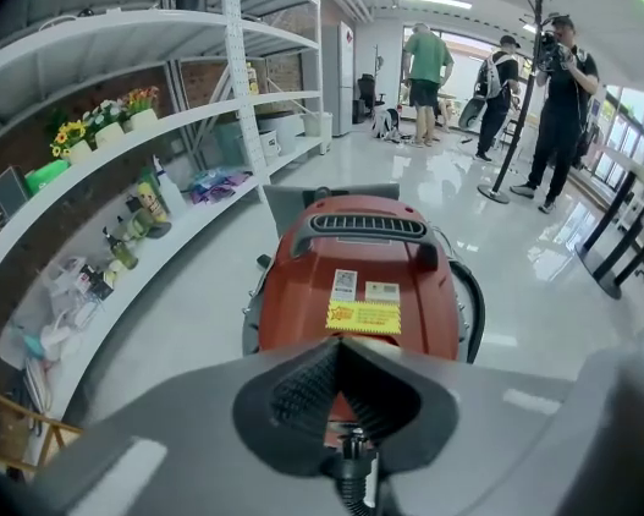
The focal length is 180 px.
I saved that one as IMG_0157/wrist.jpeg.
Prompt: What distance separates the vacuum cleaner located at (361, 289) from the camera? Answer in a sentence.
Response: Relative to the camera, the vacuum cleaner located at (361, 289) sits at a depth of 148 mm.

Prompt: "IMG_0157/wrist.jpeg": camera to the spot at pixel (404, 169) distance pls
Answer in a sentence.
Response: The camera is separated from the spot at pixel (404, 169) by 1373 mm.

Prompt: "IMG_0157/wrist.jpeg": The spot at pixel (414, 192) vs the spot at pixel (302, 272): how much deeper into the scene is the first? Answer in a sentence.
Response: Relative to the spot at pixel (302, 272), the spot at pixel (414, 192) is further back by 925 mm.

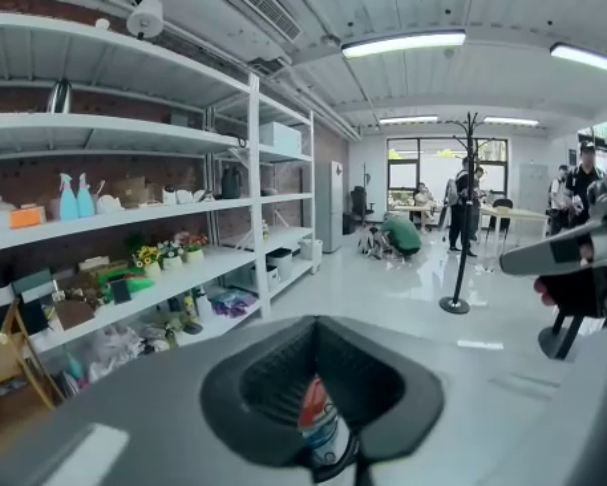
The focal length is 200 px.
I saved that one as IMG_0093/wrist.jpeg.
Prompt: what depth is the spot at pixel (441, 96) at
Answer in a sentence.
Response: By my estimate, the spot at pixel (441, 96) is 2627 mm from the camera.

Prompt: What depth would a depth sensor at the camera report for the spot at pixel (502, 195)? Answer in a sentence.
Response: The range from the camera to the spot at pixel (502, 195) is 4048 mm.

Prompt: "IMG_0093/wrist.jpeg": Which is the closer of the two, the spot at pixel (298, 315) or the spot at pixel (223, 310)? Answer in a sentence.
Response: Checking the spot at pixel (298, 315) against the spot at pixel (223, 310), the one with less depth is the spot at pixel (223, 310).

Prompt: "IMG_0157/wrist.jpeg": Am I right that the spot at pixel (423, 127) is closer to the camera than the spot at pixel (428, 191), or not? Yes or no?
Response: No.

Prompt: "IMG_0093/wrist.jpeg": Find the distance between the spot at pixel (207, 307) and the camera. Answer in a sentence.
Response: The depth at the spot at pixel (207, 307) is 1319 mm.

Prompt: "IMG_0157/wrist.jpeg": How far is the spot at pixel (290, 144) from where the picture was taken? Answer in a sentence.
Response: Looking through the camera, the spot at pixel (290, 144) is about 1147 mm away.

